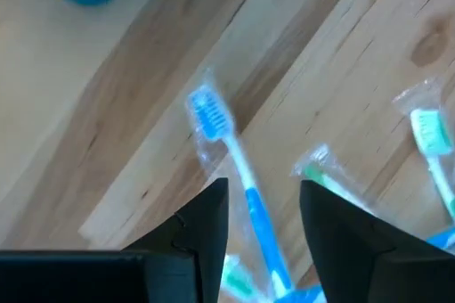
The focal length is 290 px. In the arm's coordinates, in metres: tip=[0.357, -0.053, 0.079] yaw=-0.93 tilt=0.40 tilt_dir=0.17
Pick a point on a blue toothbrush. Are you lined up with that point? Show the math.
Blue toothbrush: at (234, 156)
Spot straight below the gripper: (232, 177)
Offset right in the image ~ 0.001 m
Offset up in the image ~ 0.013 m
Image right, in the arm's axes = (cos(yaw), sin(yaw)) = (cos(-0.93), sin(-0.93)) = (0.598, -0.802)
Image up, in the arm's axes = (-sin(yaw), cos(yaw)) = (0.802, 0.598)
Move = offset right * image right + offset up * image up = 0.001 * (0.598, -0.802) + 0.013 * (0.802, 0.598) = (0.011, 0.007) m
New position = tip + move = (0.357, -0.053) + (0.011, 0.007) = (0.368, -0.046) m
Length of the move = sqrt(0.011**2 + 0.007**2) = 0.013 m
Lined up (within 0.02 m)? 0.013 < 0.02, so yes
